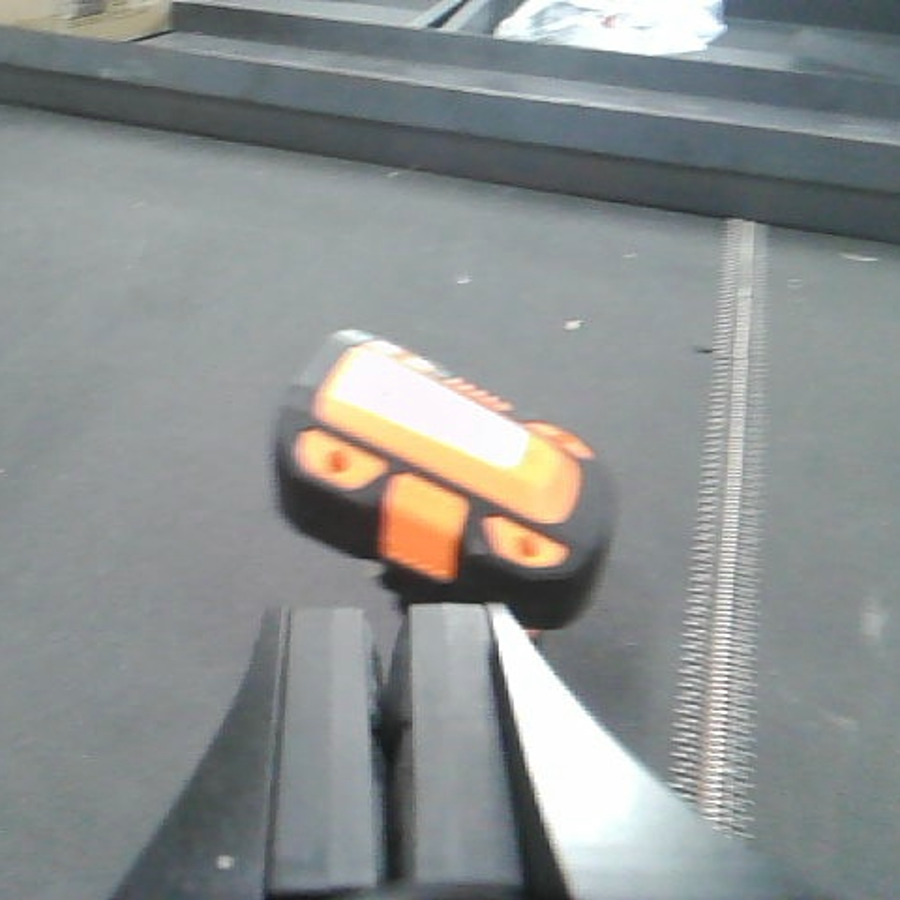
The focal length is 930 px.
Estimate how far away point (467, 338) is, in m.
0.639
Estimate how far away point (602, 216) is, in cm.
79.3
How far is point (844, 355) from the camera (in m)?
0.629
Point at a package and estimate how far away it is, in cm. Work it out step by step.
Pixel: (621, 27)
Edges: (497, 28), (724, 28)
Size in the image = 724 − 497 = 227 px
True size ≈ 36.7 cm
Depth = focal length × true size / size in the image = 930 × 36.7 / 227 = 150.4 cm
